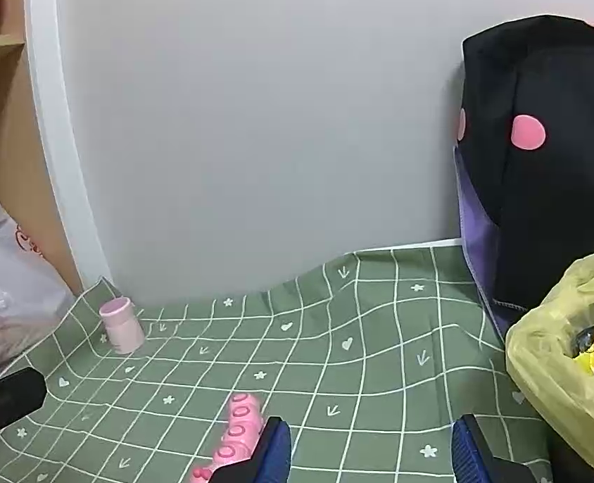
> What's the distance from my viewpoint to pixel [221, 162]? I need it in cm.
55.9 centimeters
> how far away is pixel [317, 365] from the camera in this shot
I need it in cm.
46.1 centimeters
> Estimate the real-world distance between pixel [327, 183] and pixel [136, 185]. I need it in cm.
28.2 centimeters
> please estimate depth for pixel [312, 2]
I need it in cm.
45.9 centimeters
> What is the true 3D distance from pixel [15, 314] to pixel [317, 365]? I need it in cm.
38.1 centimeters
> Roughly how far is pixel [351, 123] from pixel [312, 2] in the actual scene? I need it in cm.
15.8 centimeters
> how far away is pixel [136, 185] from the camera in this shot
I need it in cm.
60.5 centimeters
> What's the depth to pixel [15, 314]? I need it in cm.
45.7 centimeters
